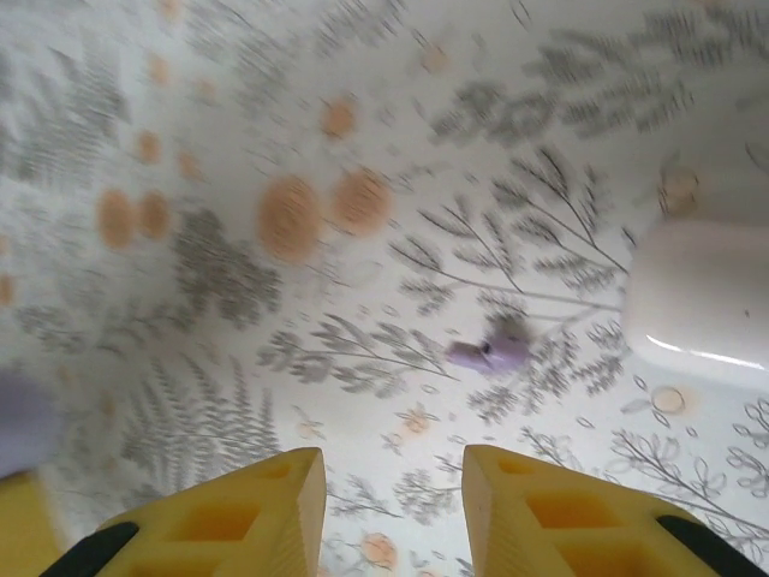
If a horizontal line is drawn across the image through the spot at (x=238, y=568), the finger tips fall above it.
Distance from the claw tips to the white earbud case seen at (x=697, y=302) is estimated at 9.8cm.
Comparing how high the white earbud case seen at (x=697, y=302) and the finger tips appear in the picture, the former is higher.
